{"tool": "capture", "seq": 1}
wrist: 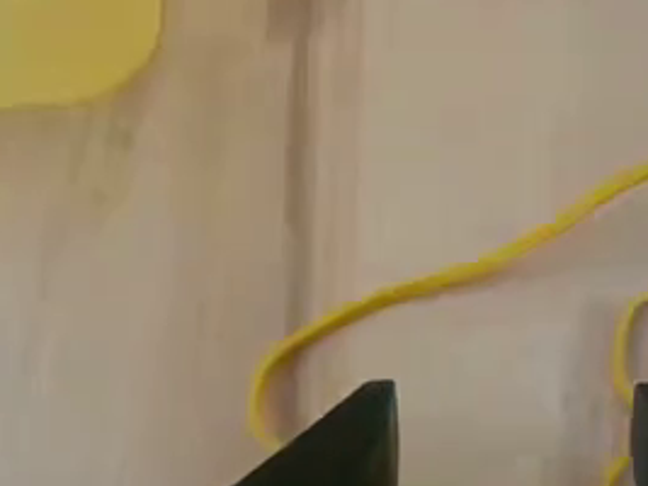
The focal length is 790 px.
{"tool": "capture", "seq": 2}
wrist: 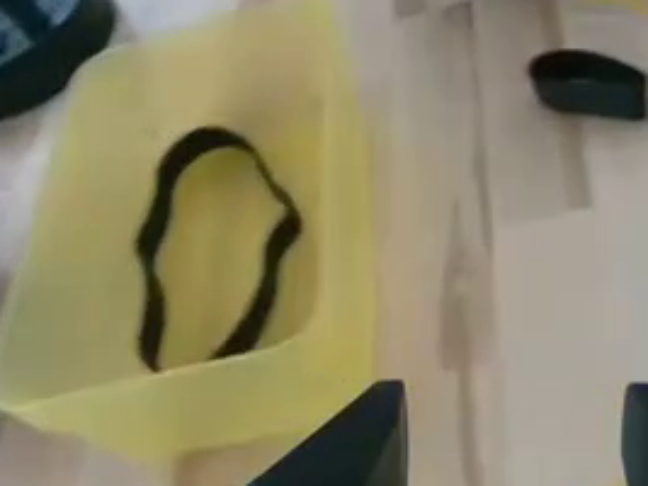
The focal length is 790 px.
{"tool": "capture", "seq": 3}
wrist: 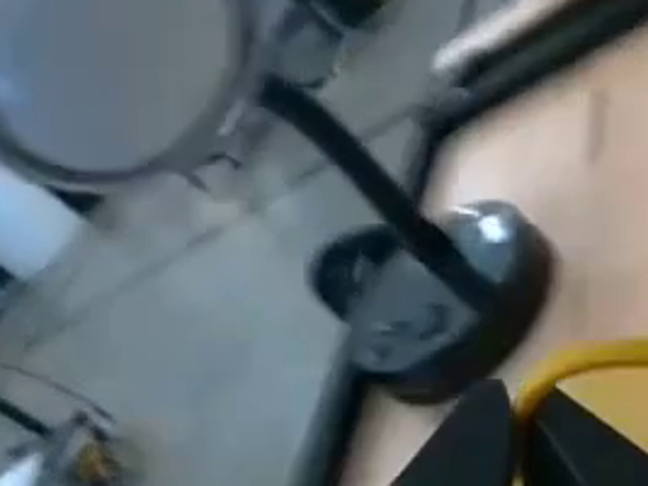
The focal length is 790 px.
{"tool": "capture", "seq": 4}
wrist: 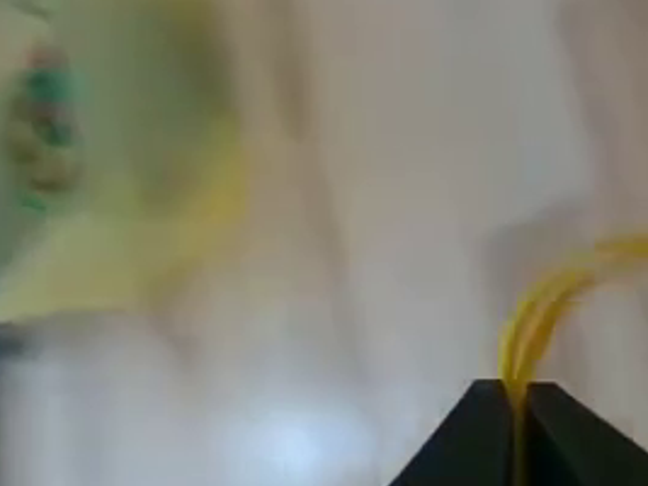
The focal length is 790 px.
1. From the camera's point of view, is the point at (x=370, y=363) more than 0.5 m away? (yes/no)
no
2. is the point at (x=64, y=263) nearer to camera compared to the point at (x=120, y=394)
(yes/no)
yes
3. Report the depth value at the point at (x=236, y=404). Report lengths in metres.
approx. 0.297 m
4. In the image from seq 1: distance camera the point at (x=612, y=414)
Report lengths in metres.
approx. 0.150 m
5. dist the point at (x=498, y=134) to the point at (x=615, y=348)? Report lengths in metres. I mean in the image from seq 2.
approx. 0.123 m
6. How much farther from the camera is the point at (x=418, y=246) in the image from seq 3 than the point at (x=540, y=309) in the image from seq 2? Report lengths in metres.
0.163 m
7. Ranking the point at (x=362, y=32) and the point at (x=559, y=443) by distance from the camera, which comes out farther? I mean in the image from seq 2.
the point at (x=362, y=32)
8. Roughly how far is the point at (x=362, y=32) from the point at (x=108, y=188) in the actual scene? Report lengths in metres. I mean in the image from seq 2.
approx. 0.159 m
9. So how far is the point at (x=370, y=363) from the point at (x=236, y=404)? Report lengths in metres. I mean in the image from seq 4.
approx. 0.074 m
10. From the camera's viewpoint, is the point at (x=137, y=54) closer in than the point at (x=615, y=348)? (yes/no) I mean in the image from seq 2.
no
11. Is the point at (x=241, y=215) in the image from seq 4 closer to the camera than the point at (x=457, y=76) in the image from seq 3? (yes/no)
yes
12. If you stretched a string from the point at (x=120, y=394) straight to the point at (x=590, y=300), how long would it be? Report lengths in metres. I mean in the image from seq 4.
approx. 0.241 m
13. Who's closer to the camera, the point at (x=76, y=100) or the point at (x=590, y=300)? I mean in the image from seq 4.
the point at (x=590, y=300)
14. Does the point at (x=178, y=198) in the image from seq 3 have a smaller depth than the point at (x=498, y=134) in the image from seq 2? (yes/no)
no
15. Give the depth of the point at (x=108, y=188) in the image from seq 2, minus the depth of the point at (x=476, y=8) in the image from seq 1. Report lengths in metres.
0.191 m
